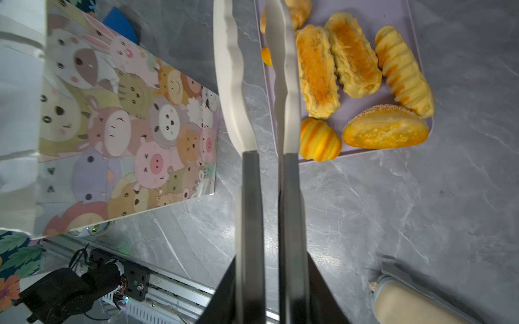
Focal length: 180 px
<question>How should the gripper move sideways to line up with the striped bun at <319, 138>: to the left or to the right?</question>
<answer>Right</answer>
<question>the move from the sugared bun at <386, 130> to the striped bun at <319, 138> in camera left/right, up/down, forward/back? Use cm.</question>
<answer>Left 9.2 centimetres, down 0.9 centimetres, forward 2.9 centimetres</answer>
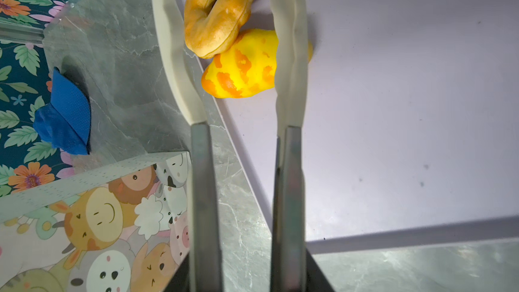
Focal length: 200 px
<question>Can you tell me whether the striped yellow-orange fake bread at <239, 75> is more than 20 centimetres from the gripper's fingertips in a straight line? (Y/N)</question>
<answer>N</answer>
